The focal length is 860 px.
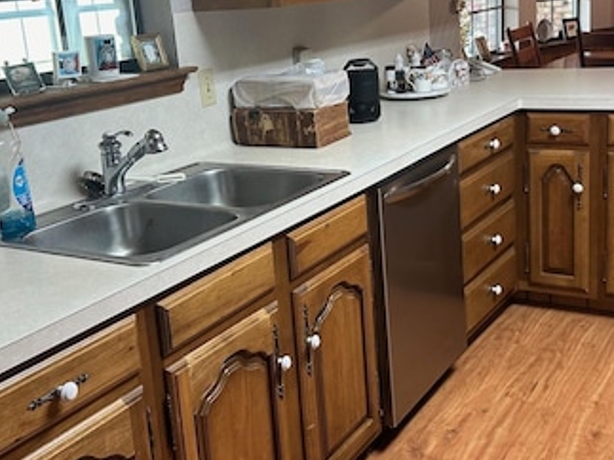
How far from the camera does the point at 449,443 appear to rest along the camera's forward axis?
2.54 meters

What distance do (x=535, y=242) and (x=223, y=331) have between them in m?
1.89

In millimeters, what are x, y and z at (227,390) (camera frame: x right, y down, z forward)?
(-166, 334, 1803)

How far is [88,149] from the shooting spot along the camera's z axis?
7.36 feet

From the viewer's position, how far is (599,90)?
127 inches

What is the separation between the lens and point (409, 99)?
10.8 feet

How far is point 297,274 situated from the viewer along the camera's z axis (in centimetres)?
201

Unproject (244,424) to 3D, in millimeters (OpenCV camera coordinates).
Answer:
(-135, 420, 1871)

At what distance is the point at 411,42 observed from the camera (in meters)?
3.75

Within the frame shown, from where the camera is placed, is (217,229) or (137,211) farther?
(137,211)

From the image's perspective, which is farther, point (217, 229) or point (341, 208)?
point (341, 208)

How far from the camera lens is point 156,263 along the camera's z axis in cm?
162

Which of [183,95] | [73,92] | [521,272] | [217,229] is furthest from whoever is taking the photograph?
[521,272]

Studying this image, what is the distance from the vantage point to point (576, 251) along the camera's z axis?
3.26m

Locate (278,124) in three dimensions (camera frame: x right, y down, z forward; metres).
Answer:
(-0.09, -0.32, 2.62)

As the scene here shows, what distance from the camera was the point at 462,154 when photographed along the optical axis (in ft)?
9.18

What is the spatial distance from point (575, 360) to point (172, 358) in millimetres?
1810

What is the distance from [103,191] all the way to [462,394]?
136 centimetres

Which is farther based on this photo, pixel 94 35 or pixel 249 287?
pixel 94 35

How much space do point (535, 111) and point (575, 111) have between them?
0.15 metres

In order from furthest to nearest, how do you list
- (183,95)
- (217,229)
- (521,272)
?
(521,272), (183,95), (217,229)

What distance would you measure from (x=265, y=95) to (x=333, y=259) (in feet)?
2.34

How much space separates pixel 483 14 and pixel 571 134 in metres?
3.28
